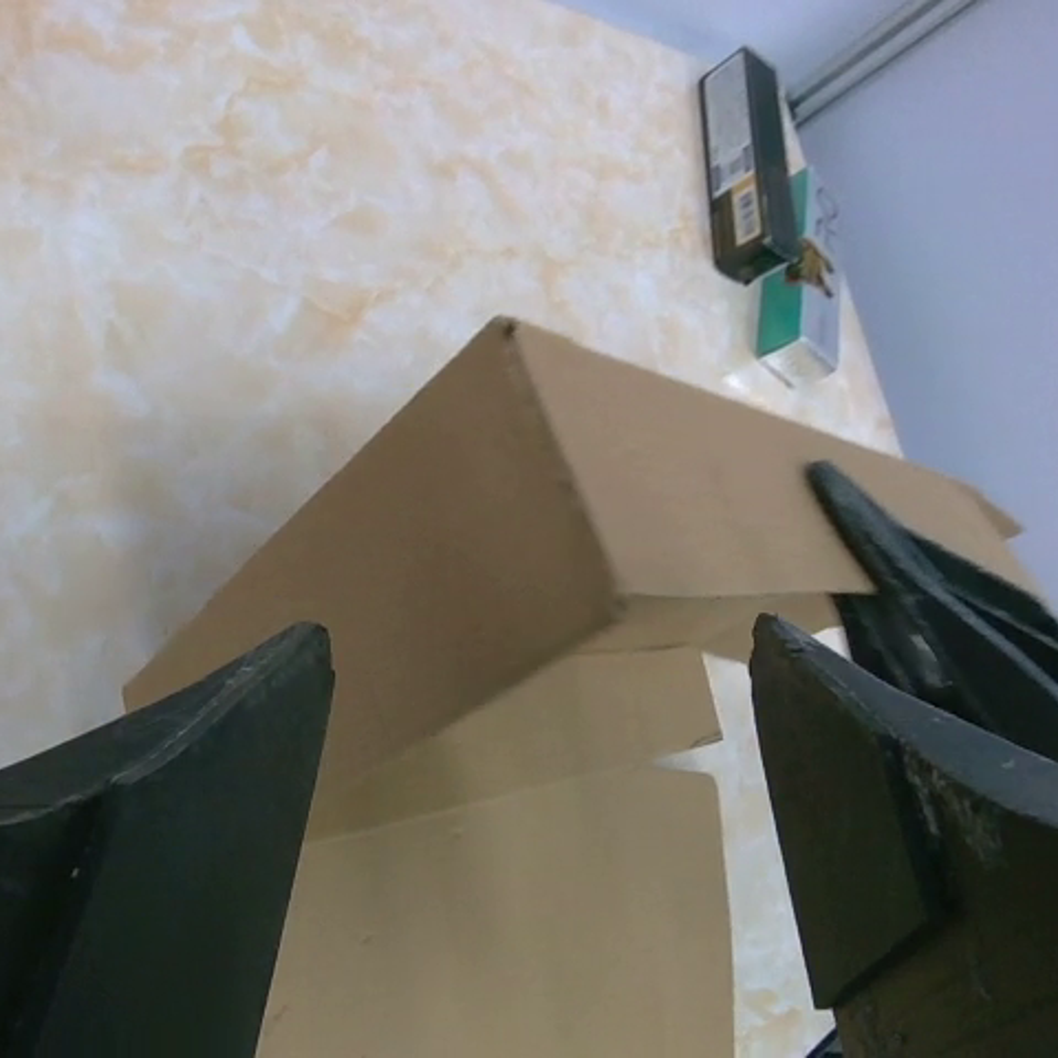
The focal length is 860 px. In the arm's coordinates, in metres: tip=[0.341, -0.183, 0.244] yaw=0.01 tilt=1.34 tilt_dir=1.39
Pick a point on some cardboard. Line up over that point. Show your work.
Cardboard: at (560, 501)
Where the gripper would land: (434, 676)
Error right in the picture: about 0.001 m
Error up in the picture: about 0.026 m
Picture right, in the arm's axes = (cos(yaw), sin(yaw)) = (cos(0.01), sin(0.01)) = (1.000, 0.010)
Picture up, in the arm's axes = (-sin(yaw), cos(yaw)) = (-0.010, 1.000)
Move = error right * picture right + error up * picture up = 0.001 * (1.000, 0.010) + 0.026 * (-0.010, 1.000) = (0.001, 0.026) m
Goal = tip + move = (0.341, -0.183) + (0.001, 0.026) = (0.342, -0.157) m
Length of the move = sqrt(0.001^2 + 0.026^2) = 0.026 m
Lined up to begin with (within 0.02 m)? 0.026 >= 0.02, so no
